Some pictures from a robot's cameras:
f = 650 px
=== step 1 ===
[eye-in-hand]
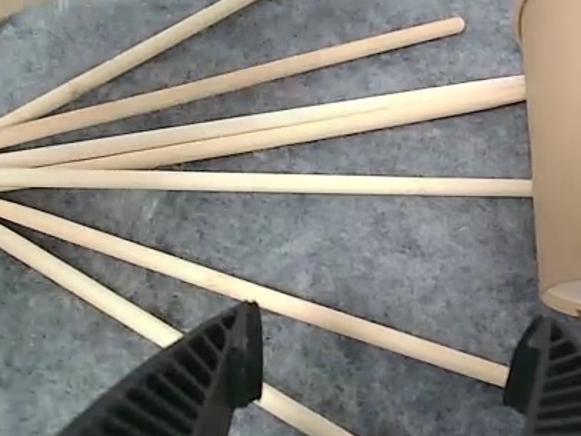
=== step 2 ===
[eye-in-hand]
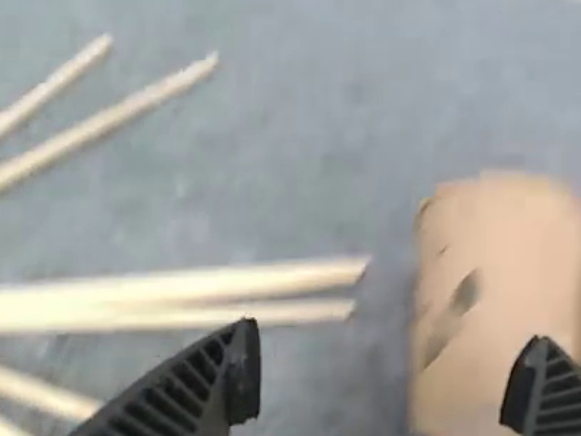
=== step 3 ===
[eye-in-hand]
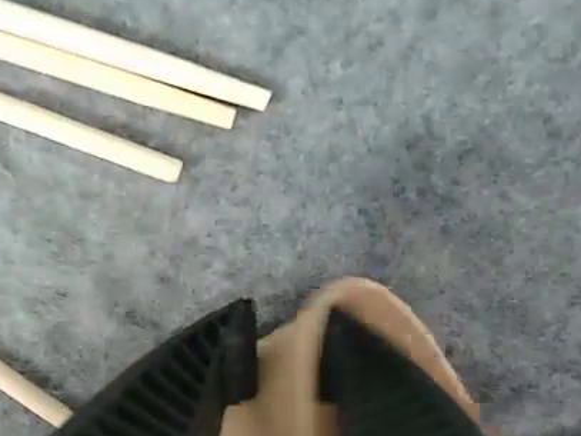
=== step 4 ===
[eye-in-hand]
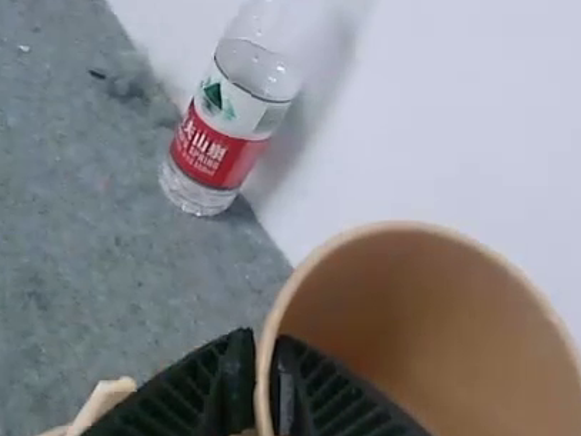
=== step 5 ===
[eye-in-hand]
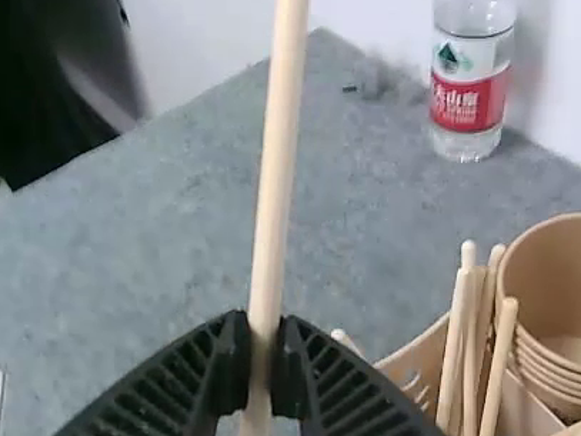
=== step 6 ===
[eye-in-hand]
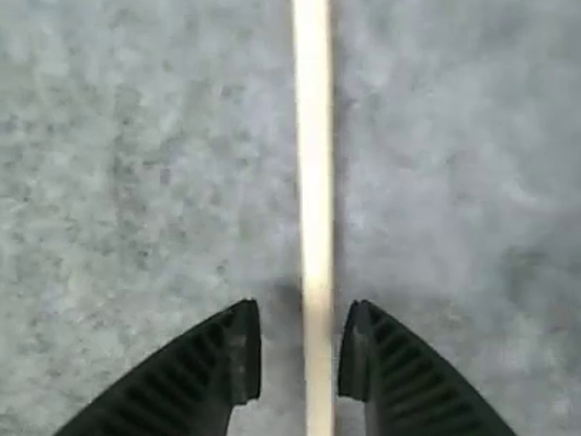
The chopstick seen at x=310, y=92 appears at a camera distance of 0.112 metres.
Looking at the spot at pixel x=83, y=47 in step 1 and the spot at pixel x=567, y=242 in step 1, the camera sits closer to the spot at pixel x=567, y=242 in step 1.
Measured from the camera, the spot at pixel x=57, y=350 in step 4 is 0.342 metres away.
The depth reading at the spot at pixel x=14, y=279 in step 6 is 0.130 metres.
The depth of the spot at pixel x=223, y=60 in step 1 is 0.212 metres.
